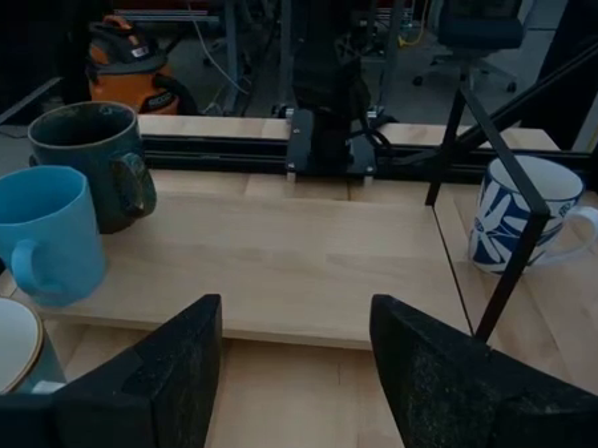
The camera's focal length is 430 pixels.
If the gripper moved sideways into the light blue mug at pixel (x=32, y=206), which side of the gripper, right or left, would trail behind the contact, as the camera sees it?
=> right
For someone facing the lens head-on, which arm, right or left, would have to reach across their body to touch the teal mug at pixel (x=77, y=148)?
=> left
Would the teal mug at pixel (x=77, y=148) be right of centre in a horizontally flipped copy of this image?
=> yes
